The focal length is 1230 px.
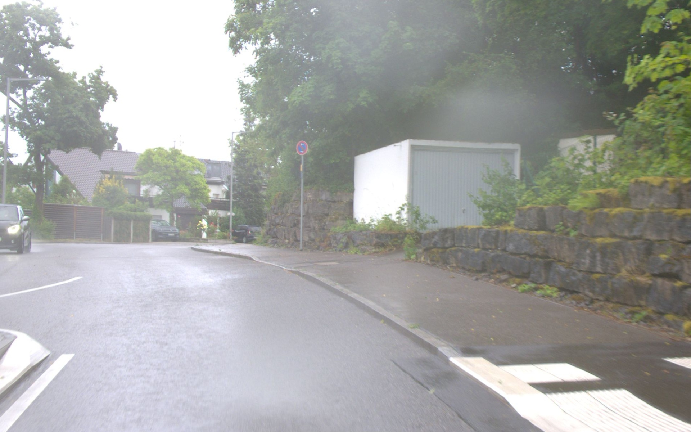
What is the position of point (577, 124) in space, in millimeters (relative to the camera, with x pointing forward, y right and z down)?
(36970, 7010, -2584)

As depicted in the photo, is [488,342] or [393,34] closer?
[488,342]

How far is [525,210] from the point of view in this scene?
20693 mm

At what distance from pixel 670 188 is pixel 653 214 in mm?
442

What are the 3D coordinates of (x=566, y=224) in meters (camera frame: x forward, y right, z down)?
(16.79, 3.04, 0.18)

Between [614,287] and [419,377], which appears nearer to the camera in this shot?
[419,377]

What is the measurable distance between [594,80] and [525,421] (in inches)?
1246

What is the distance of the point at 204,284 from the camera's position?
1888 cm

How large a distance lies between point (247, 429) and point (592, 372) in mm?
3101

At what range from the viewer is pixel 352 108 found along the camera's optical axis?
4148 centimetres

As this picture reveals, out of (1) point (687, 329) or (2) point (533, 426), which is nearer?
(2) point (533, 426)

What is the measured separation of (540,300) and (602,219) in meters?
1.32

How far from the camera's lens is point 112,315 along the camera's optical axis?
14.4 meters

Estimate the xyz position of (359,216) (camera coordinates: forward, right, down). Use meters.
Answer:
(35.68, 0.47, 0.14)

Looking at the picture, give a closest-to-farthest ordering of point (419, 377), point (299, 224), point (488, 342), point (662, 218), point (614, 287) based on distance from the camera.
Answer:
1. point (419, 377)
2. point (488, 342)
3. point (662, 218)
4. point (614, 287)
5. point (299, 224)

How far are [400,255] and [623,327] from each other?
40.5 ft

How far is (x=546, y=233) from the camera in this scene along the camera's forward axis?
17675mm

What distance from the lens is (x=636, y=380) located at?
8.93 meters

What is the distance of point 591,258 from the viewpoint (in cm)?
1560

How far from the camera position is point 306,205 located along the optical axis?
40.4 m

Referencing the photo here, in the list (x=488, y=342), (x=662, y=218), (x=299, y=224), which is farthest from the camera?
(x=299, y=224)

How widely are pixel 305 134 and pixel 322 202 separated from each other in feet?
11.7

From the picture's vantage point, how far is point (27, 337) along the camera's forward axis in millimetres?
11231
